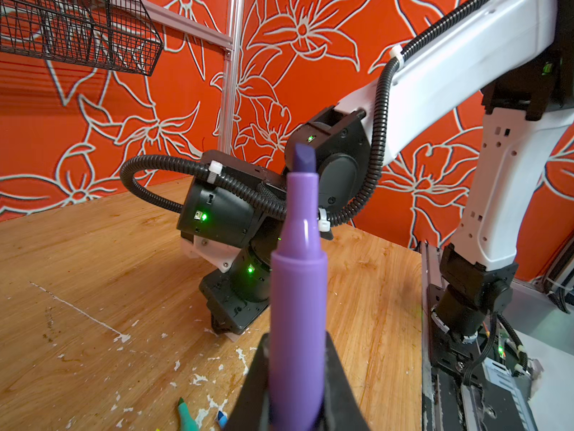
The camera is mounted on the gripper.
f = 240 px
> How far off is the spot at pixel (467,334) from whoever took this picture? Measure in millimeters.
384 mm
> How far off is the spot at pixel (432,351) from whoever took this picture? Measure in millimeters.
363 mm
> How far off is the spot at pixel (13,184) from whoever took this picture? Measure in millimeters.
439 mm
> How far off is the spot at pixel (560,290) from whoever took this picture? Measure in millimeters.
541 mm
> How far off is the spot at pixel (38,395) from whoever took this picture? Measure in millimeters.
237 mm
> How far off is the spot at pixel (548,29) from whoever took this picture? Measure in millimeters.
200 mm
